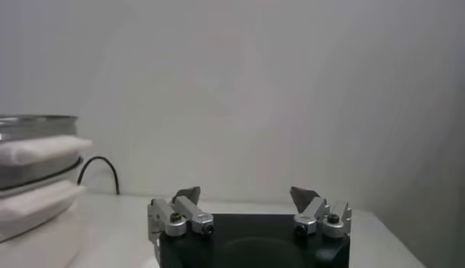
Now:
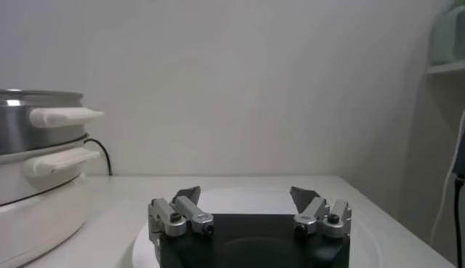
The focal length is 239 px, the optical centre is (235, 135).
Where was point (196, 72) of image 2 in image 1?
[208, 88]
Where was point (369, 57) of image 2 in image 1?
[413, 74]
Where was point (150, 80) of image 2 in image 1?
[159, 95]
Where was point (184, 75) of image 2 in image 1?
[196, 91]
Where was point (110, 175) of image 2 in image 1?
[117, 193]
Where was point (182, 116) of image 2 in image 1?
[192, 135]
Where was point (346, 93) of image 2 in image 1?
[381, 116]
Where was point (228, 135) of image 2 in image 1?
[241, 159]
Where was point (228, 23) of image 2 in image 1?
[245, 35]
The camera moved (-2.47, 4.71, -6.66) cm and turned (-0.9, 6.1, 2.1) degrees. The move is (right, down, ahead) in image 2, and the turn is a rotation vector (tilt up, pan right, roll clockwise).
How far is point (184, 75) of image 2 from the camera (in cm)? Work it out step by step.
In image 1: (196, 91)
Lens distortion: small
With the camera's turn undone = (196, 91) rotated by (0.9, -6.1, -2.1) degrees = (167, 88)
Disparity in x = 167 - 184 = -17 px
Pixels from centre = 167 - 235 = -68 px
Depth = (focal length * move right - pixels from centre * move ahead) / disparity = (239 * (-2.47) - (-68) * (-6.66)) / (-17) = (-590.33 - 452.88) / (-17) = -1043.21 / (-17) = 61.4 cm
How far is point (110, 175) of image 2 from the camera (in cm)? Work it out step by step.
In image 1: (117, 193)
Lens distortion: small
With the camera's turn undone = (117, 193) rotated by (0.9, -6.1, -2.1) degrees = (86, 197)
Disparity in x = 86 - 110 = -24 px
Pixels from centre = 86 - 235 = -149 px
Depth = (focal length * move right - pixels from centre * move ahead) / disparity = (239 * (-2.47) - (-149) * (-6.66)) / (-24) = (-590.33 - 992.34) / (-24) = -1582.67 / (-24) = 65.9 cm
